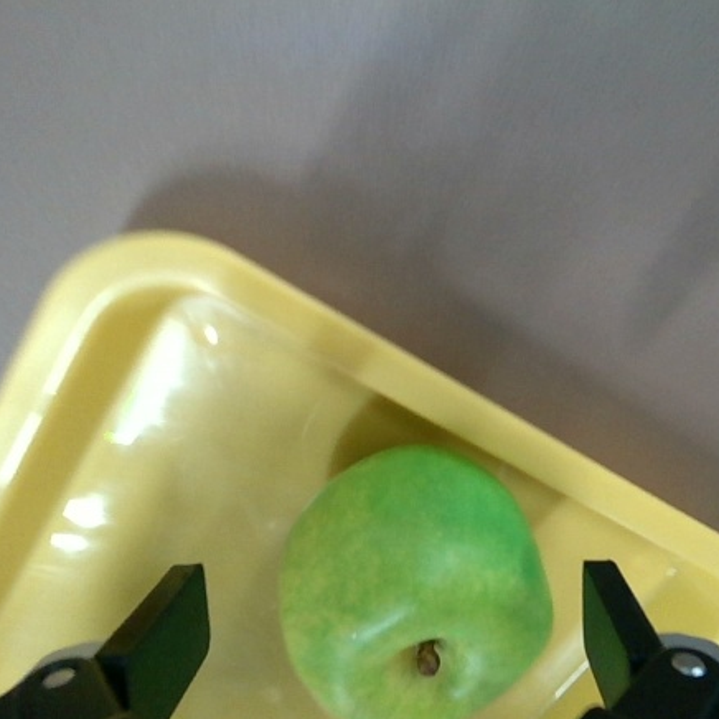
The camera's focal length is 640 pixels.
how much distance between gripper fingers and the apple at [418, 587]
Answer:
0.3 inches.
